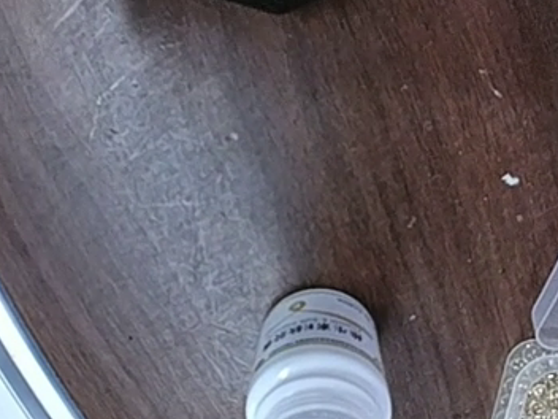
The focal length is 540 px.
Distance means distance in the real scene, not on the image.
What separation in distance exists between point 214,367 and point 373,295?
0.053 metres

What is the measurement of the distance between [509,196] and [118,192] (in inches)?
4.28

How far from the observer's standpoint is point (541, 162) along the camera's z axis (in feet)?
0.447

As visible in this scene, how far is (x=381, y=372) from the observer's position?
11.7cm

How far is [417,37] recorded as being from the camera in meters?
0.131

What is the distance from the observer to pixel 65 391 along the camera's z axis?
0.541 feet

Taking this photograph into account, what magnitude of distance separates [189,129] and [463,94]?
73 millimetres

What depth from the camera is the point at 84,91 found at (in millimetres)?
141

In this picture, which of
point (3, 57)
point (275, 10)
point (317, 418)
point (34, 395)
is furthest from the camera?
point (34, 395)

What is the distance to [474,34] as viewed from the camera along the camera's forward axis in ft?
0.426

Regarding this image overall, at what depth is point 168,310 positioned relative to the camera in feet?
0.507

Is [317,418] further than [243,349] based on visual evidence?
No

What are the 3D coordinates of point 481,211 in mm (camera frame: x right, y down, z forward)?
(55, 0, 141)

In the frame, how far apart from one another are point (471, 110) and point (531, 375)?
77mm

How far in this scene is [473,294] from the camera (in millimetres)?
147

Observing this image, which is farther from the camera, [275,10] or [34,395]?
[34,395]

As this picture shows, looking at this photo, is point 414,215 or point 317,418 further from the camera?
point 414,215

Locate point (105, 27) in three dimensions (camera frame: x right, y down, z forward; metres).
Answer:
(-0.047, -0.050, 0.136)

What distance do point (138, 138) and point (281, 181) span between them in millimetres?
41

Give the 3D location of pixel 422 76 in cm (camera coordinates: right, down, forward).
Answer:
(3.7, -3.5, 13.4)

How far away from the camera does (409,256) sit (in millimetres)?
145

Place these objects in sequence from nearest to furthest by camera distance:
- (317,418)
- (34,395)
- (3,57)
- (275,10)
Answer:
(317,418)
(275,10)
(3,57)
(34,395)
